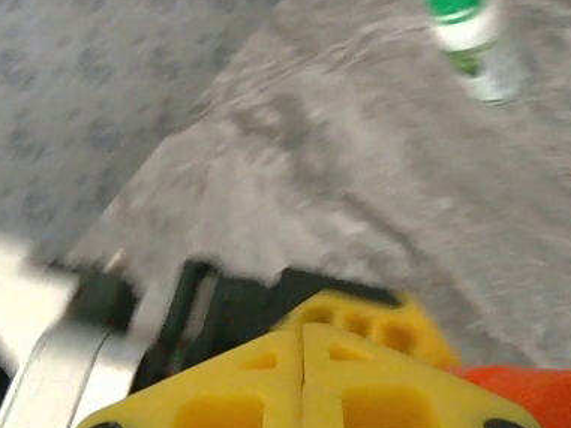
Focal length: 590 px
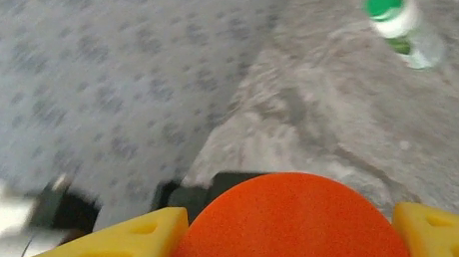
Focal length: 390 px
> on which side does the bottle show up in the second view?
right
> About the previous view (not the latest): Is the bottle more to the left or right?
right
